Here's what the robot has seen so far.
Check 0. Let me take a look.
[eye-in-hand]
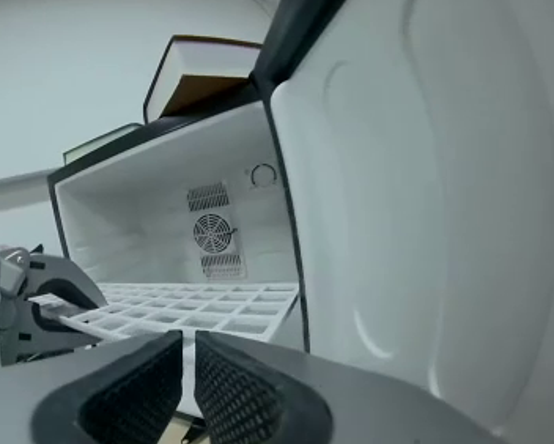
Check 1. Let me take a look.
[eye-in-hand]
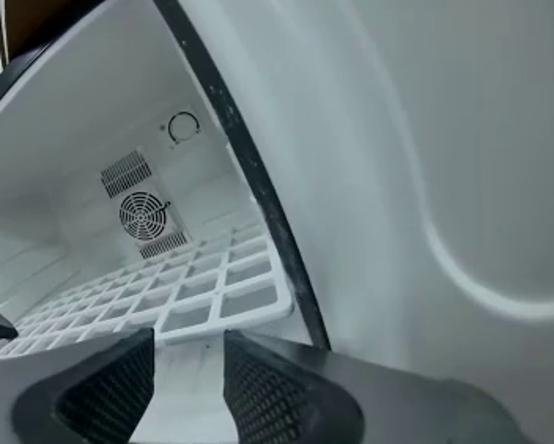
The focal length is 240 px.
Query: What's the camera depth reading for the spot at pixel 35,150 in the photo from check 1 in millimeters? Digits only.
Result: 170
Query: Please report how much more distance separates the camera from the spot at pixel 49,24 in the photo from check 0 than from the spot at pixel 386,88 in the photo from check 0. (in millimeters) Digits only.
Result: 611
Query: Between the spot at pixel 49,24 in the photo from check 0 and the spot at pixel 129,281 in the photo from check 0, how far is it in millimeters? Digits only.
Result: 1661
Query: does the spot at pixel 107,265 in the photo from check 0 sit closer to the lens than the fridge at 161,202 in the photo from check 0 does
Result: Yes
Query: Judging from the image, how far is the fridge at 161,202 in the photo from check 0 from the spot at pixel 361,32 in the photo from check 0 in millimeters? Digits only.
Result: 487
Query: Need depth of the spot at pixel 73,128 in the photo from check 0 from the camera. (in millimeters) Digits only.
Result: 870
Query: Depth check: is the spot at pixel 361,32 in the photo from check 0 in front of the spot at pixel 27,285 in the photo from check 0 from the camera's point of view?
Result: Yes
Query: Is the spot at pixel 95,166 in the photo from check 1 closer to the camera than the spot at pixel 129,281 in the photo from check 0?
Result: Yes
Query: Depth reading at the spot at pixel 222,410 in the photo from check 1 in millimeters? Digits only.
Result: 261
